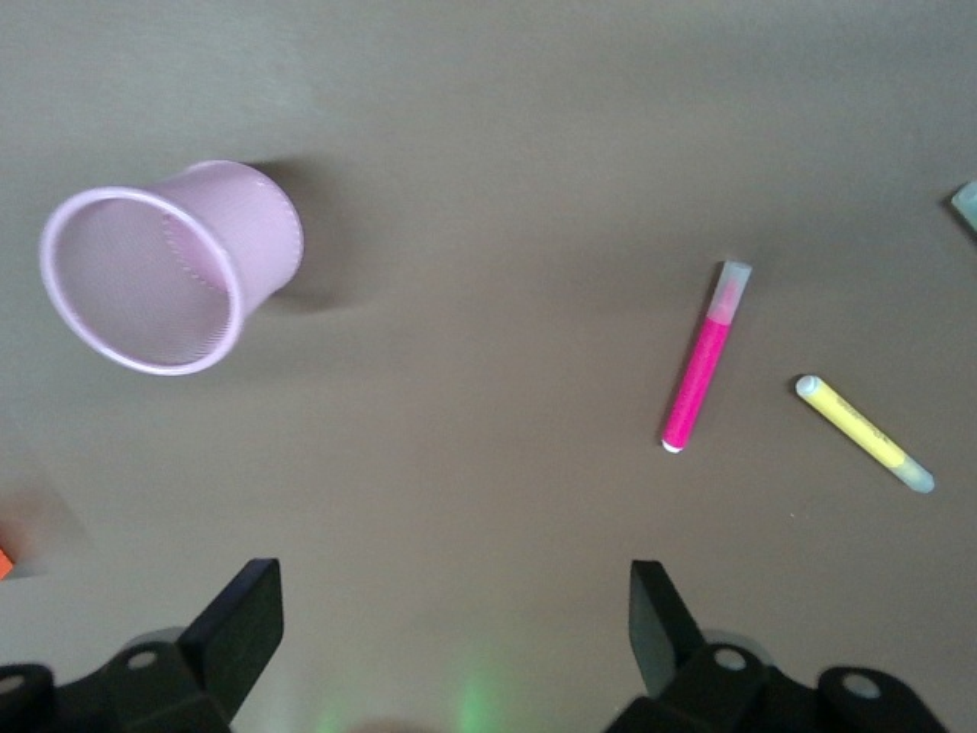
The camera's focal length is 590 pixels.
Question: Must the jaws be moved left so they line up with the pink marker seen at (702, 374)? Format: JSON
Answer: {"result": false}

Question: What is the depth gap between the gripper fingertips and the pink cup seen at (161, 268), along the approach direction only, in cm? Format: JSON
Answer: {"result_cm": 18.4}

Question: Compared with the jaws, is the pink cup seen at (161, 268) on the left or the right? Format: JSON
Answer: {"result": "left"}

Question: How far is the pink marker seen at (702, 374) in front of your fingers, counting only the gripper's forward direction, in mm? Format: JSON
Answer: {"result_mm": 216}

